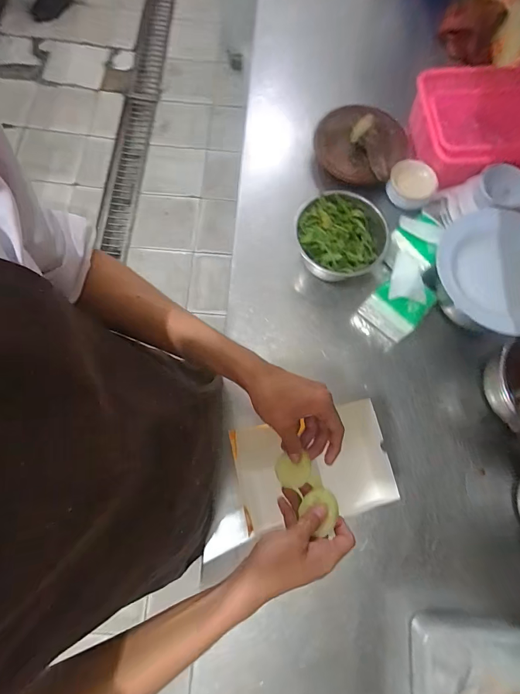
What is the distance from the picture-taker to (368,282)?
0.69 metres

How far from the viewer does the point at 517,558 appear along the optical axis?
1.959ft

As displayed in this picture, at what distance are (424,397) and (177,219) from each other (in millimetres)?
1443

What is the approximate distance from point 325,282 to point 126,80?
1.96m

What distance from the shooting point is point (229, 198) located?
1.70 metres

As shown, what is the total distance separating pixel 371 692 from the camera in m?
0.51

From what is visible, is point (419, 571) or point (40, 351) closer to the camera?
point (40, 351)

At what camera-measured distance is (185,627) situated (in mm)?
322

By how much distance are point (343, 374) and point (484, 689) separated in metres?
0.46

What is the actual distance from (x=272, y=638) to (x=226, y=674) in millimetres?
78

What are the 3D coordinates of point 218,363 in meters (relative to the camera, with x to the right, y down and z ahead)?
(-0.047, 0.018, 0.399)

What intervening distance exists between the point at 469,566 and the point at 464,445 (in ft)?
0.66

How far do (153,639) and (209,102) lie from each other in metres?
2.28

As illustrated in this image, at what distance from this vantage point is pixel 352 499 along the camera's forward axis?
551 millimetres

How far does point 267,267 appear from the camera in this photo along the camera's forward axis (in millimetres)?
717

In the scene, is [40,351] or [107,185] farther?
[107,185]

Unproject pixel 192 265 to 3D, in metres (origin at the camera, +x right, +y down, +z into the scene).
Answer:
(-0.318, -0.381, 1.652)

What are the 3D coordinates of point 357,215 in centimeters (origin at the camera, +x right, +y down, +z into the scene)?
(18.2, -24.6, 65.7)

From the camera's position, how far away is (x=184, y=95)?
1.90 m

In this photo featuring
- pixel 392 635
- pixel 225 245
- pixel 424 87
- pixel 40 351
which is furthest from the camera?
pixel 225 245

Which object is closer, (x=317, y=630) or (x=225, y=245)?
(x=317, y=630)

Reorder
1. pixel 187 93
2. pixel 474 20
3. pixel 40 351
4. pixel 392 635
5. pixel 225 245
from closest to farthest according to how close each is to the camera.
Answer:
pixel 40 351
pixel 392 635
pixel 474 20
pixel 225 245
pixel 187 93

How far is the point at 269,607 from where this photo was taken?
0.54 meters
